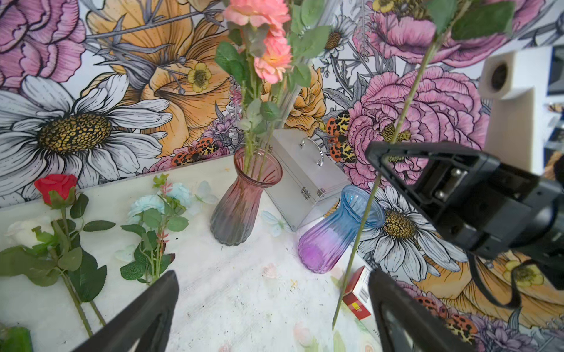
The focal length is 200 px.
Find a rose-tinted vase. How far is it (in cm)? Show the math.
Position in the image: (233, 216)
Endpoints: (229, 245), (263, 150)
Size in pixels = sqrt((263 - 229)^2 + (245 - 150)^2) = 101 px
Actual size: about 22.7 cm
Distance = focal length * actual size / size in pixels = 200 * 22.7 / 101 = 45.0 cm
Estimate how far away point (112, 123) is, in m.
0.40
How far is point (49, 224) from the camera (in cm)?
33.5
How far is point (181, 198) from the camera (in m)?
0.46
